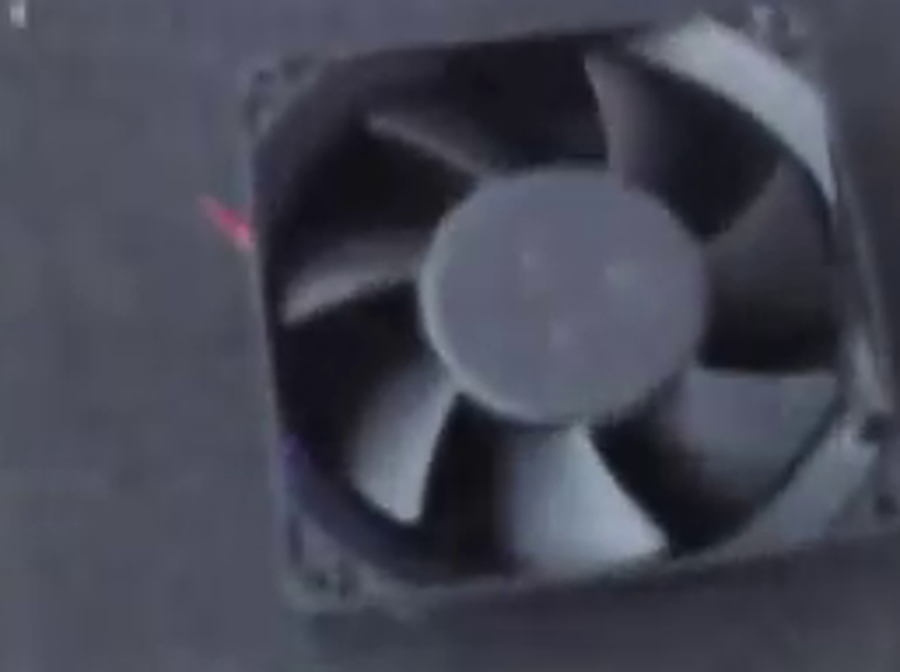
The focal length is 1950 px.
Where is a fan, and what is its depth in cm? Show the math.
Pixel: (572, 334)
Opposite edges: (267, 342), (862, 273)
Span in the image = √((862 - 267)² + (342 - 273)²) = 599 px
Actual span ≈ 9.2 cm
Distance = focal length · actual span / span in the image = 1950 · 9.2 / 599 = 29.9 cm
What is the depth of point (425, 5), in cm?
34.1
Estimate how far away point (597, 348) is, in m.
0.288
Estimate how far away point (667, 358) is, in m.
0.288
